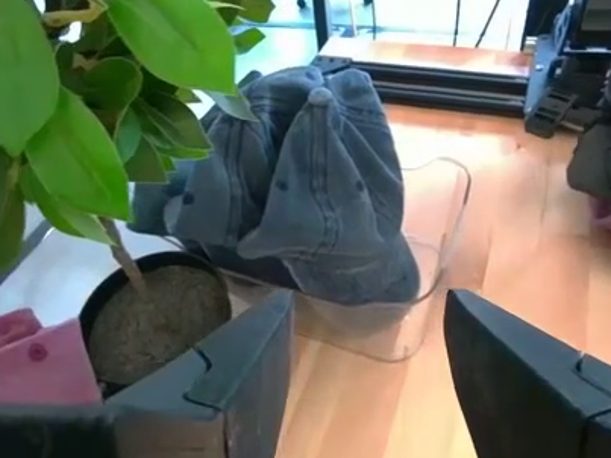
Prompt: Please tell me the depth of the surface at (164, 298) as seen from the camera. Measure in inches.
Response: 16.1 inches

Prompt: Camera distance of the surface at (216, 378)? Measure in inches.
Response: 2.6 inches

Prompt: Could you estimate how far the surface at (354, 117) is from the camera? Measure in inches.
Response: 15.5 inches

